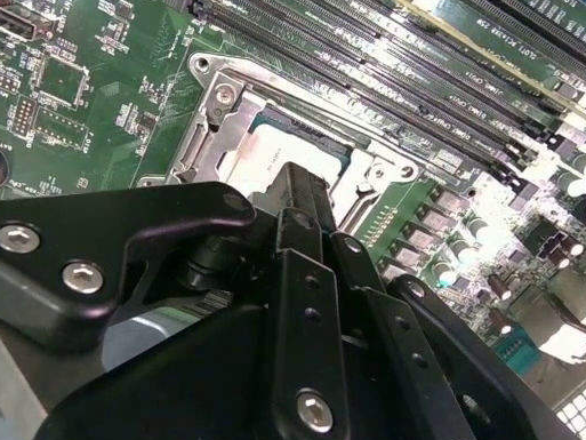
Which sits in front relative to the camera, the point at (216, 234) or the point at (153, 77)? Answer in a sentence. The point at (216, 234) is the nearer one.
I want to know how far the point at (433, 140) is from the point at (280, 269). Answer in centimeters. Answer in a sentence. They're about 12.2 centimeters apart.
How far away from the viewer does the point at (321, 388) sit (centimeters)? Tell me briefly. Looks like 6.8 centimeters.
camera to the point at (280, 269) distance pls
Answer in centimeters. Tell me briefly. Somewhere near 9.3 centimeters.
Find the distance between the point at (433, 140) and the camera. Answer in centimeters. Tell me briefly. Close to 18.9 centimeters.
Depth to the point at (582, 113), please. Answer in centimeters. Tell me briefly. Around 19.0 centimeters.
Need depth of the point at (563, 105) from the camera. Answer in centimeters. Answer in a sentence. The point at (563, 105) sits about 18.5 centimeters away.
